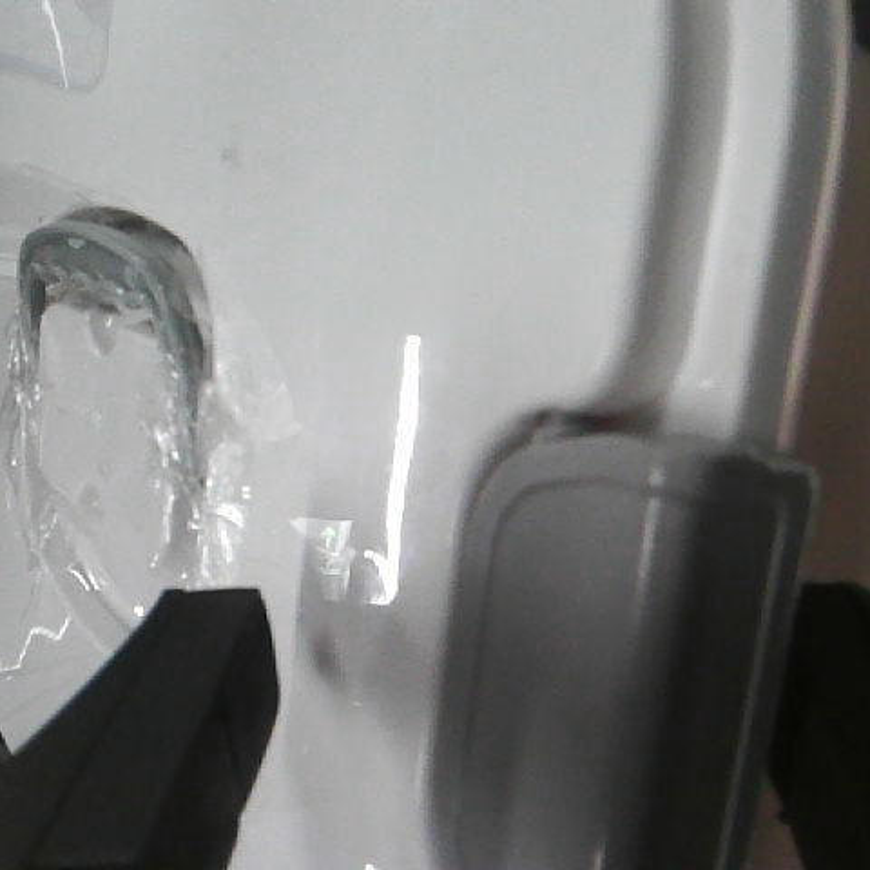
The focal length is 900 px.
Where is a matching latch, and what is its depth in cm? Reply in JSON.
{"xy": [620, 635], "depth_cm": 8.4}
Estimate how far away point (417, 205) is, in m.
0.111
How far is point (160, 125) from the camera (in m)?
0.174
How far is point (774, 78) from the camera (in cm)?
8.1
